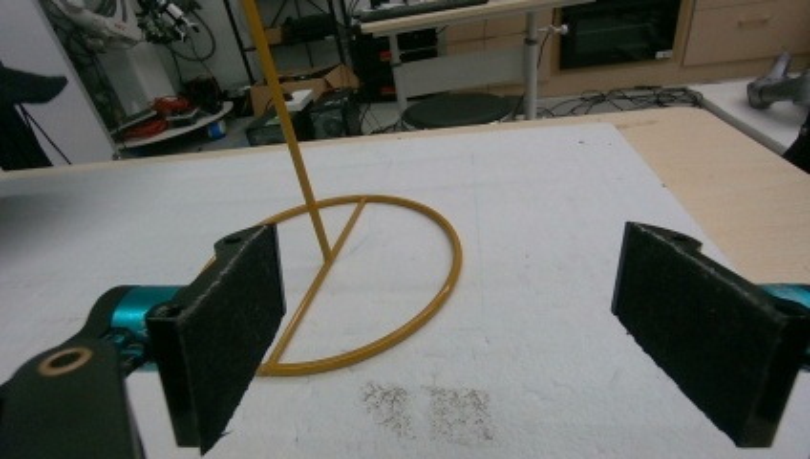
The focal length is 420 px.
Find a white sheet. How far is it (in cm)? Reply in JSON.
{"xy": [533, 316], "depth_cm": 20.1}
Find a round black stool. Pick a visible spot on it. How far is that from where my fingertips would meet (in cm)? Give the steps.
Where the fingertips would meet: pixel (437, 253), depth: about 11.2 cm
Round black stool: pixel (463, 108), depth: about 121.7 cm
Ahead = object depth - fingertip depth = 121.7 - 11.2 = 110.5 cm
Right of the fingertips: about 16.3 cm
Down from the fingertips: about -36.0 cm
Distance = sqrt(ahead^2 + right^2 + down^2) = sqrt(110.5^2 + 16.3^2 + (-36.0)^2) = 117.4 cm
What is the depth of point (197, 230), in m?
0.326
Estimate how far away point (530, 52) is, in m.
1.696
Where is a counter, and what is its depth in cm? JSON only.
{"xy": [574, 238], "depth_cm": 25.0}
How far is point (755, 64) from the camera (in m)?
2.237
